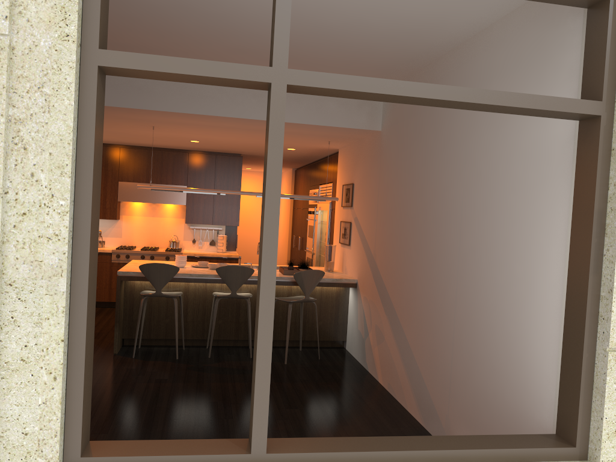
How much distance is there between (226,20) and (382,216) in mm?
2592

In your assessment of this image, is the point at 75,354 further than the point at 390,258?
No

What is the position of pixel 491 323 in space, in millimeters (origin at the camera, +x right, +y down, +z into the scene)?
(1163, 590, 3387)

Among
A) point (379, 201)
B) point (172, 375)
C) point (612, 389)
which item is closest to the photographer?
point (612, 389)

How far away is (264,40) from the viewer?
417 centimetres

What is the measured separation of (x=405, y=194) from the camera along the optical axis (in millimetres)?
4950

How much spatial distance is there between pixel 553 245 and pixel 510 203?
0.49m

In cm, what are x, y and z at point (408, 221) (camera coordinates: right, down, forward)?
(91, -8, 483)

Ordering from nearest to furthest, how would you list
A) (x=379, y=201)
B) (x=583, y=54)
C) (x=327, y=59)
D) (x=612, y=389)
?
1. (x=612, y=389)
2. (x=583, y=54)
3. (x=327, y=59)
4. (x=379, y=201)

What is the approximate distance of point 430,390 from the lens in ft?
13.8

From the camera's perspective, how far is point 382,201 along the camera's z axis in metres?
5.56

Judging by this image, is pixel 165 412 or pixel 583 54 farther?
pixel 165 412

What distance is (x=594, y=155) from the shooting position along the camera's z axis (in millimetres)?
2462

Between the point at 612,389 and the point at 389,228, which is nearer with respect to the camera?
the point at 612,389

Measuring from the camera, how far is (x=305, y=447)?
231cm

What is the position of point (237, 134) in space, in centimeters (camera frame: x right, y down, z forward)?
(-87, -120, 664)

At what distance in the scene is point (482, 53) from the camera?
12.1 feet

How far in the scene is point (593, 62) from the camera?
8.21 feet

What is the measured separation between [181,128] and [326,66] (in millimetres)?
2327

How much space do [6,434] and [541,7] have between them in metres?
3.36

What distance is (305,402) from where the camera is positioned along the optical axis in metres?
4.70

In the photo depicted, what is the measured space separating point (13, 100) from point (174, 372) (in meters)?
3.86

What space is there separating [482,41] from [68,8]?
274 centimetres
